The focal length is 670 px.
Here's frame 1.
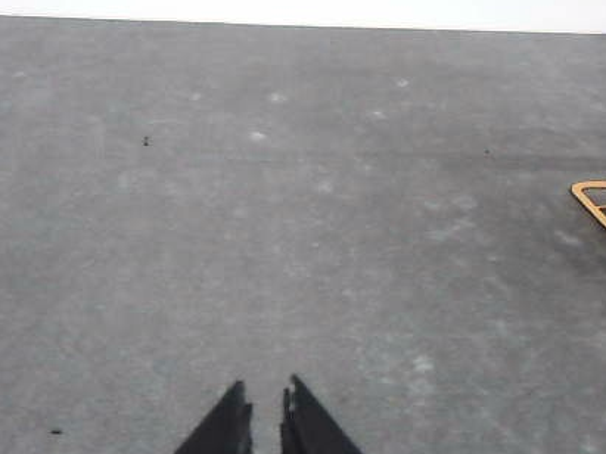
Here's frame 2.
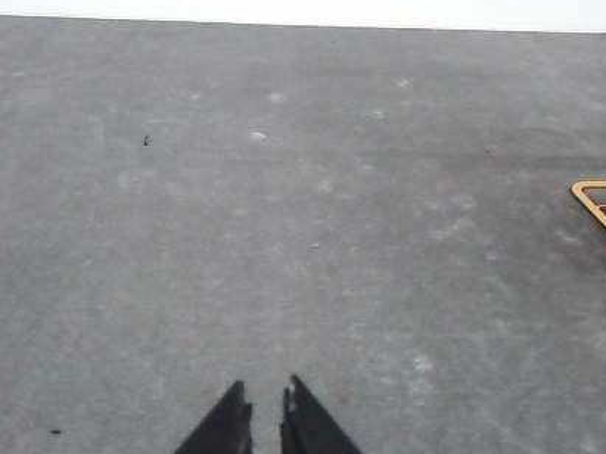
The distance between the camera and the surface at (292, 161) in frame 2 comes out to 0.45 m.
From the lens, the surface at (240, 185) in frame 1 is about 0.42 m away.
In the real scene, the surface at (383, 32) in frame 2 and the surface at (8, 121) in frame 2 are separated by 0.39 m, point to point.
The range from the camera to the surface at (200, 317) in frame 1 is 0.31 m.
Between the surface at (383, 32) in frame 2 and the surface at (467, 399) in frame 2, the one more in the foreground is the surface at (467, 399) in frame 2.
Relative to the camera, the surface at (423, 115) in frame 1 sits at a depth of 0.53 m.
